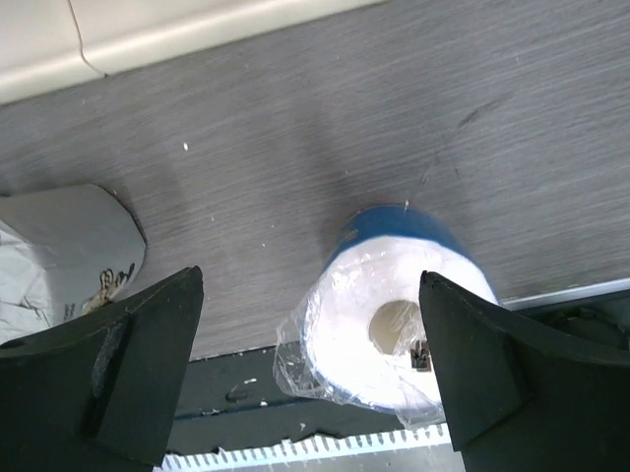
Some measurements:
**Question:** What's the depth of the surface at (340, 369) in this frame?
A) 0.151 m
B) 0.102 m
C) 0.069 m
D) 0.223 m
**Answer:** D

**Question:** Say the depth of the surface at (384, 45).
A) 0.401 m
B) 0.274 m
**Answer:** B

**Question:** How far back from the lens is the surface at (156, 442)?
A) 0.108 m
B) 0.063 m
**Answer:** A

**Question:** Need depth of the surface at (222, 416) from the camera.
A) 0.377 m
B) 0.083 m
C) 0.228 m
D) 0.137 m
**Answer:** A

**Question:** Okay, the surface at (337, 310) versus the surface at (225, 283): which one's closer to the camera?
A) the surface at (337, 310)
B) the surface at (225, 283)
**Answer:** A

**Question:** How far is it from the surface at (340, 369) over to the surface at (156, 442)?
A) 0.876 m
B) 0.131 m
C) 0.465 m
D) 0.247 m
**Answer:** B

**Question:** Please determine how far apart the surface at (222, 416) and the surface at (230, 398) are.
A) 0.035 m
B) 0.023 m
**Answer:** B

**Question:** how far away is the surface at (230, 398) from the camera in this shot
A) 0.181 m
B) 0.371 m
**Answer:** B

